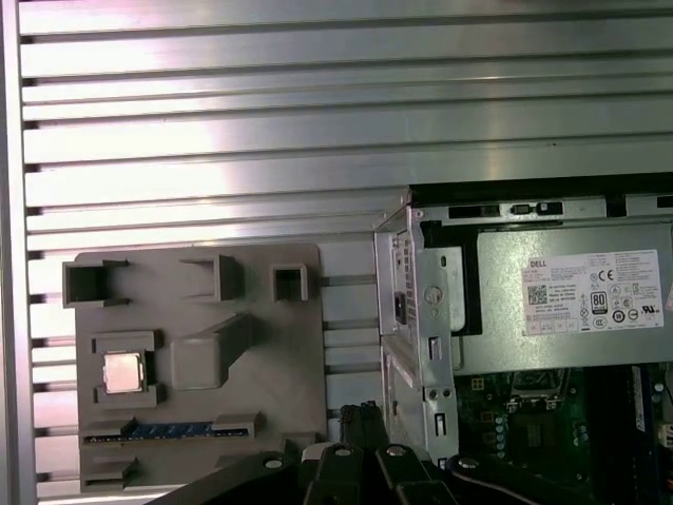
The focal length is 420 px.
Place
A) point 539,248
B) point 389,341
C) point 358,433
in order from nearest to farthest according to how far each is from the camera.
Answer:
point 358,433
point 539,248
point 389,341

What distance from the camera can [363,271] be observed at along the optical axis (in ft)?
1.26

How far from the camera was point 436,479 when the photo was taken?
0.10 metres

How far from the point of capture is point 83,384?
0.36 meters

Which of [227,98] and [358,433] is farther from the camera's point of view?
[227,98]

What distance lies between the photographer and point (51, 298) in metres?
0.38

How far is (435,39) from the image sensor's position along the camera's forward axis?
39.6 cm

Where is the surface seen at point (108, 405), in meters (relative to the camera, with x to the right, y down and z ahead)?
(-0.197, 0.132, 0.355)

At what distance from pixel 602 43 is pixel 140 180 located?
45.8 cm

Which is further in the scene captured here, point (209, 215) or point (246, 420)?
point (209, 215)

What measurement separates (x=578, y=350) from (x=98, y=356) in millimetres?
374

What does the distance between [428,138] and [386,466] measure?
338 millimetres

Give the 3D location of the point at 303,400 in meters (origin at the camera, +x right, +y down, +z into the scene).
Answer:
(-0.030, 0.132, 0.371)

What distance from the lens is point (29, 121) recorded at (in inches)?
15.23

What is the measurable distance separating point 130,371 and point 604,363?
352 millimetres

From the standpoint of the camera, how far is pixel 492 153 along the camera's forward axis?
0.39 meters

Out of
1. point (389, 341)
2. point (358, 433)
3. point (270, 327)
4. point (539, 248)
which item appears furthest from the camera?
point (270, 327)

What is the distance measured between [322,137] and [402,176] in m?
0.08

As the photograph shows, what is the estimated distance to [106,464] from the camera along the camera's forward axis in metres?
0.35

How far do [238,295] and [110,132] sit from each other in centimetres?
19.5

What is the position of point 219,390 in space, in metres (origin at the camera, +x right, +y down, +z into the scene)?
(-0.104, 0.123, 0.369)

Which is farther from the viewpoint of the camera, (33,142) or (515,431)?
(33,142)

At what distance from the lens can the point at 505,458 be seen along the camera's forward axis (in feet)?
1.17
